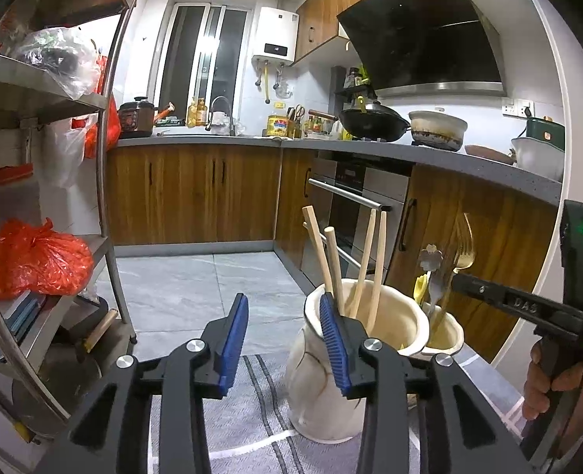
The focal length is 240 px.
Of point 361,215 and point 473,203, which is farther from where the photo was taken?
point 361,215

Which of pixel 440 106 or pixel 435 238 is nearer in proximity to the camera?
pixel 435 238

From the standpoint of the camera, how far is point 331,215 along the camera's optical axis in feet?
3.256

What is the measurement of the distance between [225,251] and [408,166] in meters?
1.315

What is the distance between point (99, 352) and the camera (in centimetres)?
53.0

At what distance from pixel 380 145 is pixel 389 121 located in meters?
0.443

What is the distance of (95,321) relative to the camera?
1.744 ft

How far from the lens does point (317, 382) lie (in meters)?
0.125

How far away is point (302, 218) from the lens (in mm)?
1265

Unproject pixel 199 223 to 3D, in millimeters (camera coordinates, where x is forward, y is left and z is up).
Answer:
(1474, 593, 88)

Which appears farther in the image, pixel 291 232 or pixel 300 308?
pixel 291 232

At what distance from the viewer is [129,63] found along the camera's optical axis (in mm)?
1161

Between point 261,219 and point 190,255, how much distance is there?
0.547m

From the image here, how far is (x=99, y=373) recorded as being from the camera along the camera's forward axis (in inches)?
14.95

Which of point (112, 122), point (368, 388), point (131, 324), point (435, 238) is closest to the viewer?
point (368, 388)

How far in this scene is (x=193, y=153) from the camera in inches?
51.15

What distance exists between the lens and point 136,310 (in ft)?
3.071

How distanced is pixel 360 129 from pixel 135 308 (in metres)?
1.396

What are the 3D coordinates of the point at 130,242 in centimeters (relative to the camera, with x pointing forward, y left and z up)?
(133.0, 106.0, -3.3)

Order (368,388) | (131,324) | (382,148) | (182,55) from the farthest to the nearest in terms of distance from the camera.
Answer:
(182,55) → (131,324) → (382,148) → (368,388)

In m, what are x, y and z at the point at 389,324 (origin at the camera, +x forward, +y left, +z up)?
(0.165, -0.076, -0.066)

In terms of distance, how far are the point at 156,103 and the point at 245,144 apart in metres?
1.074

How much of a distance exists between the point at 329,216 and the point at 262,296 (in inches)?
21.68
